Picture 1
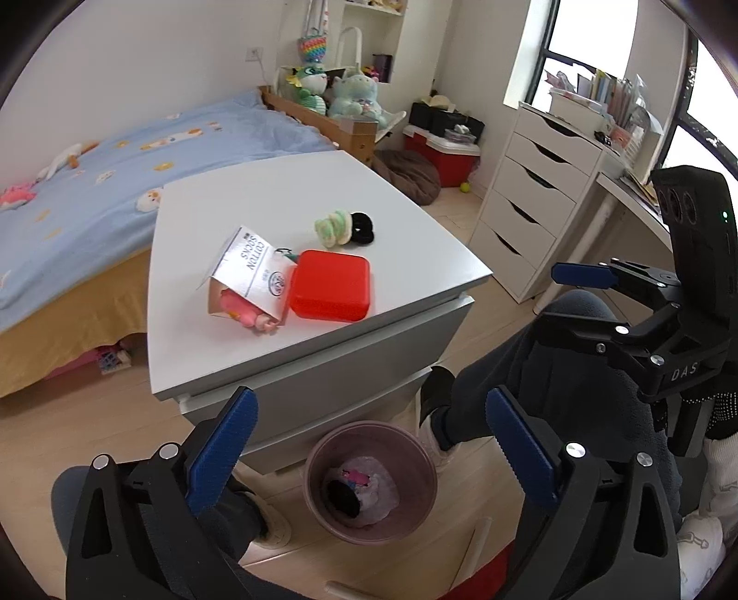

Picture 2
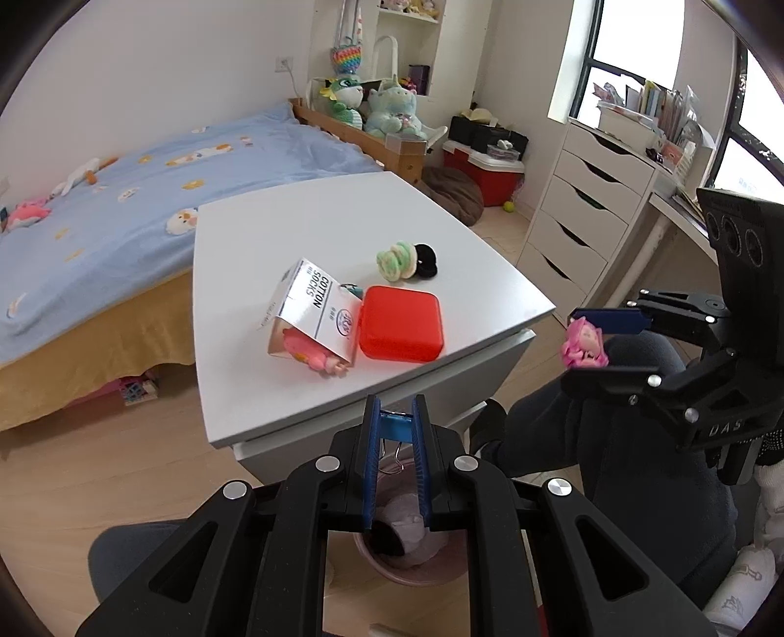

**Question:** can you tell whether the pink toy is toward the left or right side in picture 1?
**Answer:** Left

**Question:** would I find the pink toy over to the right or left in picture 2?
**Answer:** Right

